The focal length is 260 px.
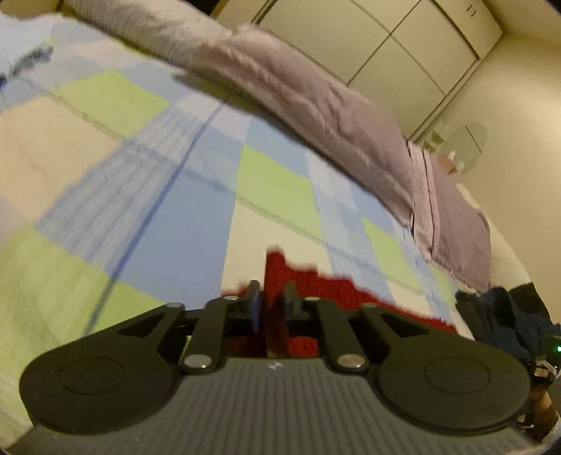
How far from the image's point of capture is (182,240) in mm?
214

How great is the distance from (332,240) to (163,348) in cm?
34.1

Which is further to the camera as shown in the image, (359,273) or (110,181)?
(359,273)

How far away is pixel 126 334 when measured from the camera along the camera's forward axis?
7.1cm

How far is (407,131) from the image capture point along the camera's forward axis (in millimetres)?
1994

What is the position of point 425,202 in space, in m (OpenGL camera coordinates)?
(0.482, 0.079, -0.760)

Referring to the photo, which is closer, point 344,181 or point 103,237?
point 103,237

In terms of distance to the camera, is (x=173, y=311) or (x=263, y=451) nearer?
(x=263, y=451)

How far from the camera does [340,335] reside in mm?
73

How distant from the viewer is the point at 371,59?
5.284 ft

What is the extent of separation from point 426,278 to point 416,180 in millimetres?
390

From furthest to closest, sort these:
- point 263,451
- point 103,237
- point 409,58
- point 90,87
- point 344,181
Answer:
point 409,58 → point 344,181 → point 90,87 → point 103,237 → point 263,451

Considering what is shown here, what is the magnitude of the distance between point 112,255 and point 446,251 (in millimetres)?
892

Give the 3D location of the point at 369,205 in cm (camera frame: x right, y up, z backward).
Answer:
(22.9, 5.2, -62.3)

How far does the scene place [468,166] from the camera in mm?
1505

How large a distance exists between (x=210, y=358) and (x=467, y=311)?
2.536 feet

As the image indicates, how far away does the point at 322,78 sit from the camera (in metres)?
0.59

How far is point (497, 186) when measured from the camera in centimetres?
125.7

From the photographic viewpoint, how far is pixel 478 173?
1418mm

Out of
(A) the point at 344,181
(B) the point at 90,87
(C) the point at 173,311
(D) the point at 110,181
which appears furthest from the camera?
(A) the point at 344,181

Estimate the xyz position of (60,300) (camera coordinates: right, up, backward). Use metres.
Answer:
(-0.124, -0.042, -0.109)

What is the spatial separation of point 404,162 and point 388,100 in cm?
150.0

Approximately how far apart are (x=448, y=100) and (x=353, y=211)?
214.4 cm
